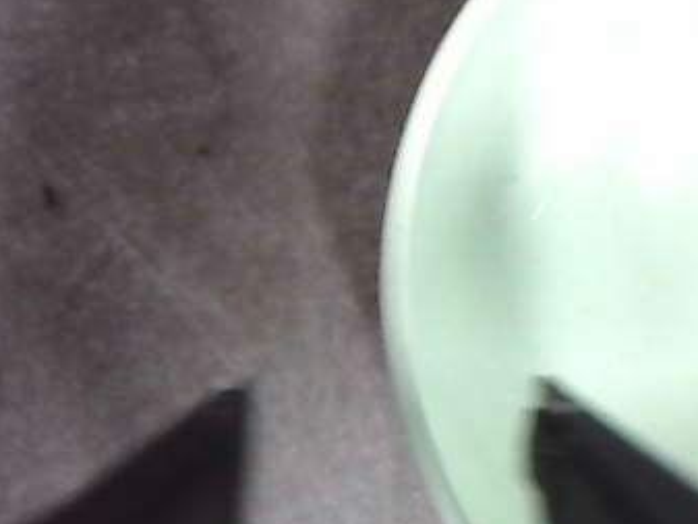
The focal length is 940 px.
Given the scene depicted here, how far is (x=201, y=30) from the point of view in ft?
0.60

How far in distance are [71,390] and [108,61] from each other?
6.2 centimetres

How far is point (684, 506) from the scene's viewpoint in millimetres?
93

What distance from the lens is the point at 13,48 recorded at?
0.18m

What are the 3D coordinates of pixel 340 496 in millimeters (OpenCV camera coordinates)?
(-1, 45, 183)

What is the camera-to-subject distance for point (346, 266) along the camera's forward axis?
18.6 centimetres

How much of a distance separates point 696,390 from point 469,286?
0.06m

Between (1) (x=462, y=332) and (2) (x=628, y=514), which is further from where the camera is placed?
(1) (x=462, y=332)

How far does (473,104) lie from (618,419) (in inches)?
3.04

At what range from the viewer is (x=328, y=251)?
18.5 centimetres

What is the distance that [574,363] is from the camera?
18.9 centimetres

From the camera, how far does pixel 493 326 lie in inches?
7.23

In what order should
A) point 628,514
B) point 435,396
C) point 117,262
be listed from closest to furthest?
1. point 628,514
2. point 435,396
3. point 117,262

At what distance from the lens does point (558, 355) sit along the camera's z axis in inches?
7.43

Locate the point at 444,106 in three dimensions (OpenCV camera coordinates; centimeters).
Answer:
(1.4, -2.2, 13.4)

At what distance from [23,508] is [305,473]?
5.0 centimetres

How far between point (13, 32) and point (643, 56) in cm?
12.0

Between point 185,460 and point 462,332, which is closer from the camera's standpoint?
point 185,460

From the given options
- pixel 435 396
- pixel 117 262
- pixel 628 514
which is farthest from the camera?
pixel 117 262

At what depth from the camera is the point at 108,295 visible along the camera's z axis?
177mm

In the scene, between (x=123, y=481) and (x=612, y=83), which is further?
(x=612, y=83)

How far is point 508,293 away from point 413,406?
61mm

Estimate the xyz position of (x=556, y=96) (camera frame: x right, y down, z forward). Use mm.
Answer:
(40, -32, 177)
